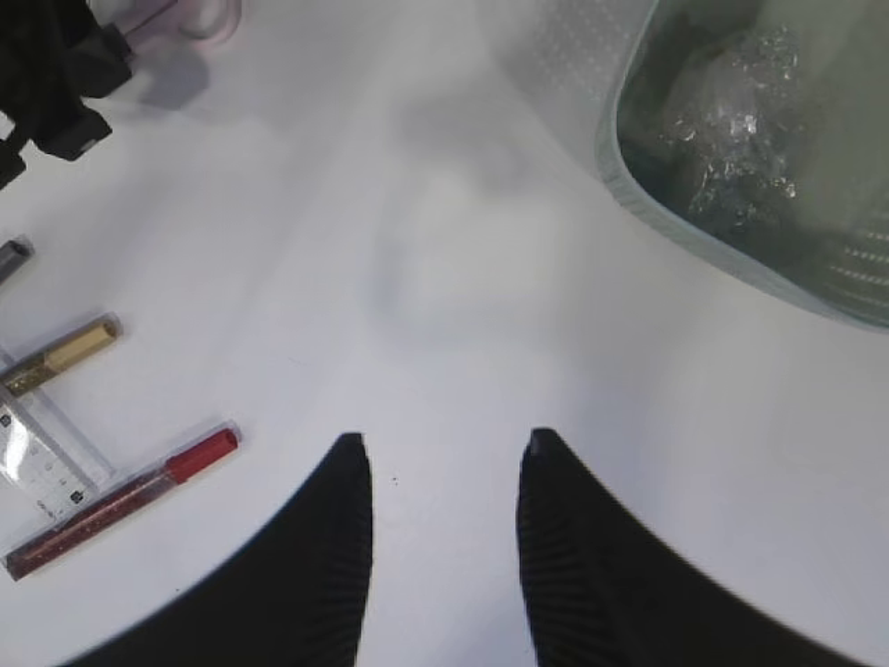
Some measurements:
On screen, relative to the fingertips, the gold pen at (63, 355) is higher.
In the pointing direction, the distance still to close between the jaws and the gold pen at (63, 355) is 197mm.
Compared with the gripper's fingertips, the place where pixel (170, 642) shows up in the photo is lower.
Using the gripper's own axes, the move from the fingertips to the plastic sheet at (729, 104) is 126mm right, 31mm up and 196mm forward.
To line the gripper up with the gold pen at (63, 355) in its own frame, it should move 178mm left and 85mm down.
